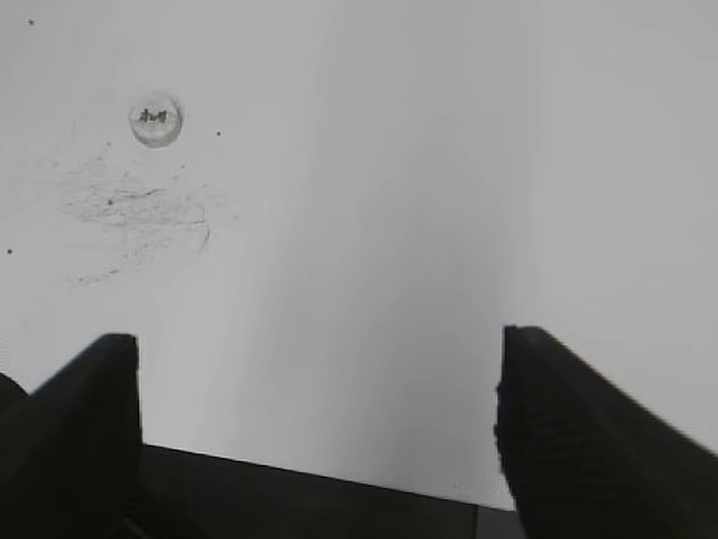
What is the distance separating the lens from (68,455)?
0.290 ft

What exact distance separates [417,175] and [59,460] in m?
0.370

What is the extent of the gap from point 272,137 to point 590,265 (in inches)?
8.38

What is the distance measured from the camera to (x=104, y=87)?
0.426 metres

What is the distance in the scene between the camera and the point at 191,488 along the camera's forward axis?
1.006m

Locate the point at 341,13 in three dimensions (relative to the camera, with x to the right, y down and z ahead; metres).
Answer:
(-0.011, -0.171, 0.459)

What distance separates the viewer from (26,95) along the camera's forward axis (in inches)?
16.46

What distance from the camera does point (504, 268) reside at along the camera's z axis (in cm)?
43.1

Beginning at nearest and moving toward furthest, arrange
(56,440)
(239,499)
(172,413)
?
1. (56,440)
2. (172,413)
3. (239,499)

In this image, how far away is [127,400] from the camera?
10.9cm

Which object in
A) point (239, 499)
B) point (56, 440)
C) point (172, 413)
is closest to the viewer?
point (56, 440)

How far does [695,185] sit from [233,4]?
1.060 ft

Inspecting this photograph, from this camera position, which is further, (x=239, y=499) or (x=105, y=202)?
(x=239, y=499)

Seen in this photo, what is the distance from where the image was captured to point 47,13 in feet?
1.422

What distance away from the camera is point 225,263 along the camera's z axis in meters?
0.409

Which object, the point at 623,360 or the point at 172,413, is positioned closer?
the point at 172,413

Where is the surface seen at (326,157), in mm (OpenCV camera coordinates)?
(-20, -70, 433)

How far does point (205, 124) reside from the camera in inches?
16.87

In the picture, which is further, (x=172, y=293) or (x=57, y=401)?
(x=172, y=293)

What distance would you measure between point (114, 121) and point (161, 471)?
711 mm

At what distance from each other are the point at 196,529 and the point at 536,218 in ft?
2.481

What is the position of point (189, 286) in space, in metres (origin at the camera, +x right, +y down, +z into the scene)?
(-0.098, 0.010, 0.403)

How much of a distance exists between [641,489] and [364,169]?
37.0 centimetres
